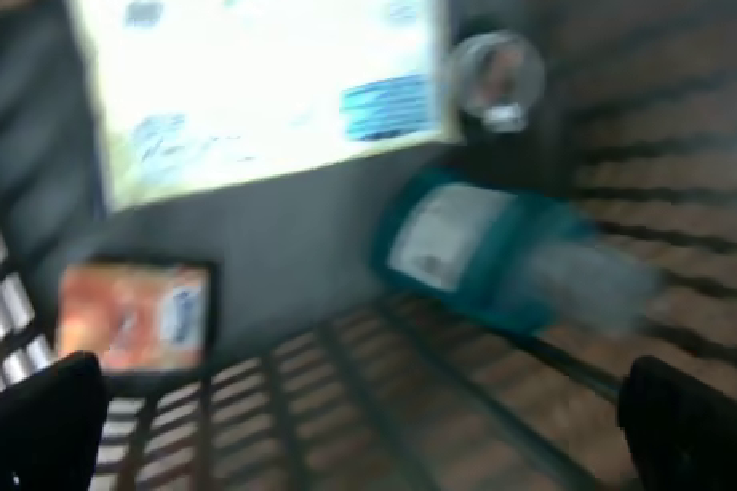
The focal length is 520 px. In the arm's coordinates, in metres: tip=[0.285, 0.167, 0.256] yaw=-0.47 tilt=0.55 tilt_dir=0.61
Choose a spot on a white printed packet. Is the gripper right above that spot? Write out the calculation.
White printed packet: pixel (262, 80)
Where the gripper would land: (261, 269)
Gap right in the image ≈ -0.002 m
Gap up in the image ≈ 0.112 m
Image right, in the arm's axes = (cos(yaw), sin(yaw)) = (cos(-0.47), sin(-0.47)) = (0.892, -0.453)
Image up, in the arm's axes = (-sin(yaw), cos(yaw)) = (0.453, 0.892)
Move = gap right × image right + gap up × image up = -0.002 × (0.892, -0.453) + 0.112 × (0.453, 0.892) = (0.049, 0.101) m
Target = tip + move = (0.285, 0.167) + (0.049, 0.101) = (0.334, 0.268) m
Length of the move = √(0.049² + 0.101²) = 0.112 m
Lined up (within 0.02 m)? 0.112 ≥ 0.02, so no
